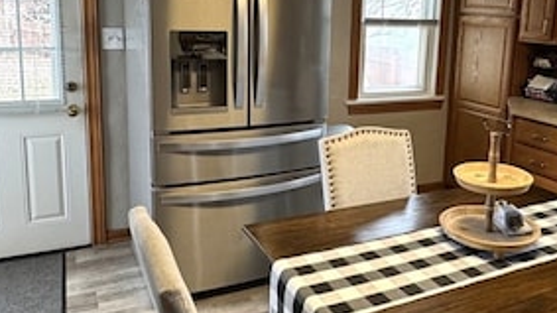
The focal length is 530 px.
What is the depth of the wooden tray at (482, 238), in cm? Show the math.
Opposite edges: (438, 216), (537, 242)
Physical span ≈ 30.8 cm
Span in pixels = √((537 − 438)² + (242 − 216)²) = 102 px
Depth = focal length × physical span / span in pixels = 530 × 30.8 / 102 = 160.0 cm
